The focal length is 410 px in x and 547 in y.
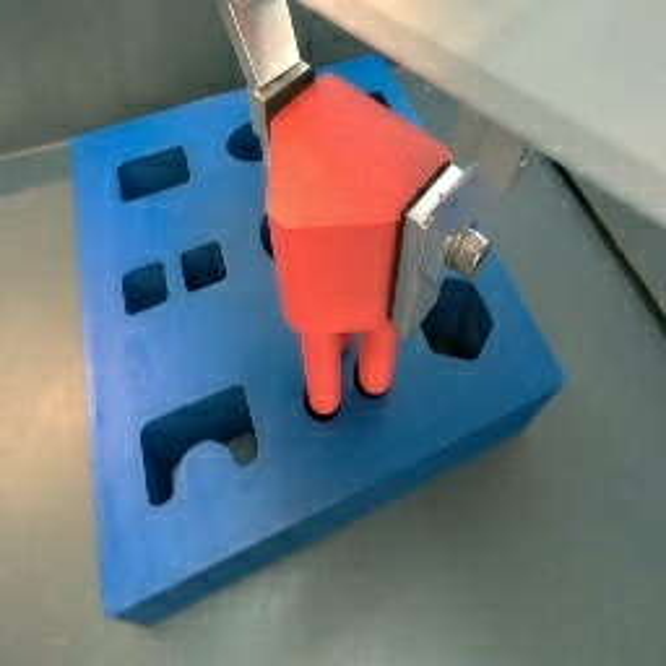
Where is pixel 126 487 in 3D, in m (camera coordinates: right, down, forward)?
(-0.089, 0.052, 0.180)

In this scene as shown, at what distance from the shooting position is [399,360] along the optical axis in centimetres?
20.9

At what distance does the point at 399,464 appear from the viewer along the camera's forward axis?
18.8 cm

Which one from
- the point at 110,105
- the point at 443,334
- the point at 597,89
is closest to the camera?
the point at 597,89

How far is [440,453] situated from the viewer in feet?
0.654

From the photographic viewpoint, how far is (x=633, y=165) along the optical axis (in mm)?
60

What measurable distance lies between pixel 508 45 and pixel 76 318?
0.286 m

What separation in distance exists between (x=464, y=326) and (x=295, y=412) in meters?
0.118

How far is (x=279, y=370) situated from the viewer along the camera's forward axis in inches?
8.07

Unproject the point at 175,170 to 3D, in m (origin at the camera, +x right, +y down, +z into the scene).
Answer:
(-0.104, -0.085, 0.280)

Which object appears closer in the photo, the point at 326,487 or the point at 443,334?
the point at 326,487

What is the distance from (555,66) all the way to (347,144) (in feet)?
0.224

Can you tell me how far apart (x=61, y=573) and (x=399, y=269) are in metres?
0.213

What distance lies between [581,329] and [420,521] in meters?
0.160

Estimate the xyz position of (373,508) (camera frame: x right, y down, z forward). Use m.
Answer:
(0.026, 0.073, 0.224)

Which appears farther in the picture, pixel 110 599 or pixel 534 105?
pixel 110 599

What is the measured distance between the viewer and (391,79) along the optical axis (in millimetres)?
305

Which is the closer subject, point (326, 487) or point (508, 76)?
point (508, 76)

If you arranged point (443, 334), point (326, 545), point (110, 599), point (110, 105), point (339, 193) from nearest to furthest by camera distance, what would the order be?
point (339, 193) → point (110, 599) → point (326, 545) → point (443, 334) → point (110, 105)

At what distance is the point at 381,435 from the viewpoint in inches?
7.60

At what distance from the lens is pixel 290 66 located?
13.4cm

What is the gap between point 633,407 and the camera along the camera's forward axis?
25.9cm

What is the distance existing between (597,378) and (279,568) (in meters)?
0.222
